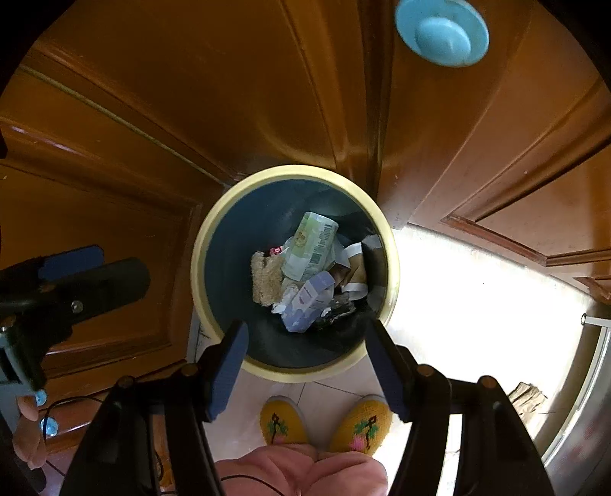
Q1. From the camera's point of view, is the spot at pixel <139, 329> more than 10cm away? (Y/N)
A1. Y

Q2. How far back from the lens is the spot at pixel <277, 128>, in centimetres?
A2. 18.3cm

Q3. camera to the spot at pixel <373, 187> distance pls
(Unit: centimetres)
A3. 24.7cm

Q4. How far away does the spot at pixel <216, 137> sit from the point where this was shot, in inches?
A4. 9.1in

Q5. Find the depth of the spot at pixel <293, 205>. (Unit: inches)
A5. 13.1in

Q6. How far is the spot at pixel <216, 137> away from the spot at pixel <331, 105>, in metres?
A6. 0.163m

